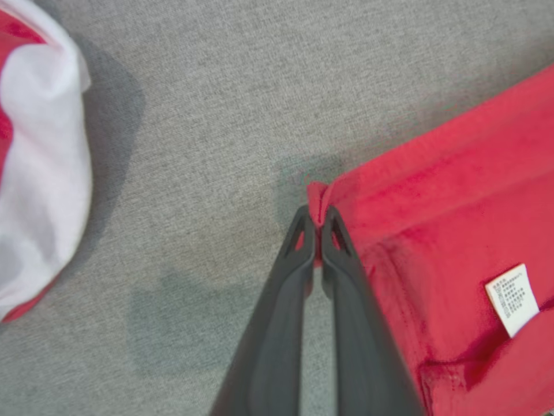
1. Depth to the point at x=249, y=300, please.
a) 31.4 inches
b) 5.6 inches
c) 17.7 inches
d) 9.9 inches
b
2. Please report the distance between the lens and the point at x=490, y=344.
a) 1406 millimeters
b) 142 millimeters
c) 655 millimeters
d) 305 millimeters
b
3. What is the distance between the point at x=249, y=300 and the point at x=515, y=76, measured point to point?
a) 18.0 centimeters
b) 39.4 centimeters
a
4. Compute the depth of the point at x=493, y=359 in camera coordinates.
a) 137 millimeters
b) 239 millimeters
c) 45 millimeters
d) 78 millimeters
a
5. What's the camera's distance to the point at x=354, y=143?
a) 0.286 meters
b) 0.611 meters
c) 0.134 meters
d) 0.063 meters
c
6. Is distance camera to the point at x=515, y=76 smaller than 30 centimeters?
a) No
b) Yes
b
